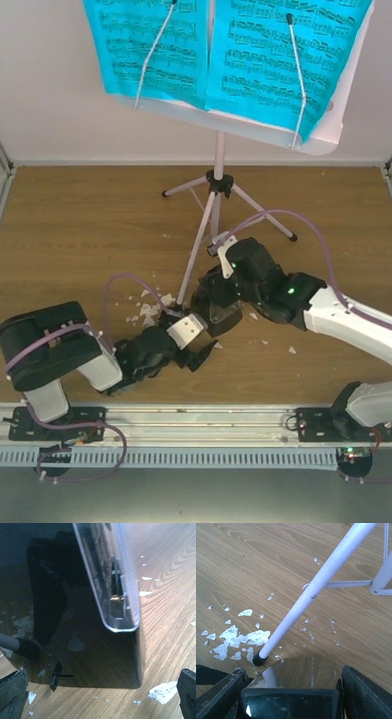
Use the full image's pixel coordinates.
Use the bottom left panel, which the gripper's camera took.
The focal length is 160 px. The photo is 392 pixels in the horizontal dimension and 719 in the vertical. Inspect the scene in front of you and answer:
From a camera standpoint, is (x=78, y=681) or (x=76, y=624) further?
(x=78, y=681)

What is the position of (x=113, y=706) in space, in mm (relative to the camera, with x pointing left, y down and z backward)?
(-11, 63, -117)

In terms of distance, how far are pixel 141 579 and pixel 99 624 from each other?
0.162m

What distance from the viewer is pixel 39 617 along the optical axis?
0.082 m

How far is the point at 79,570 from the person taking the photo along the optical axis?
0.210ft

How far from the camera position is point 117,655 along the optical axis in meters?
0.095

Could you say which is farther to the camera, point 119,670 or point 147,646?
point 147,646

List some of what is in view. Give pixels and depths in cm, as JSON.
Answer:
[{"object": "metronome", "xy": [89, 658], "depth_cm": 10.0}]

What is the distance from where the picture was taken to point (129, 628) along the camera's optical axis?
0.264ft

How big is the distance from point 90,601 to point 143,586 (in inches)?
6.00

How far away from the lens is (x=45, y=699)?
0.126 meters

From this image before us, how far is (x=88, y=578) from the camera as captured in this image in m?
0.066

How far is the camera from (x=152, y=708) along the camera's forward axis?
113 millimetres

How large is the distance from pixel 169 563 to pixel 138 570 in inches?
1.92

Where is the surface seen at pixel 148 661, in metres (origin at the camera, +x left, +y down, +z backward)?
(-0.044, 0.035, -0.137)

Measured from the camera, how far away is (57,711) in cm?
11.9

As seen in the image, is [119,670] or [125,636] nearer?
[125,636]

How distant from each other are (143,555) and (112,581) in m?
0.223
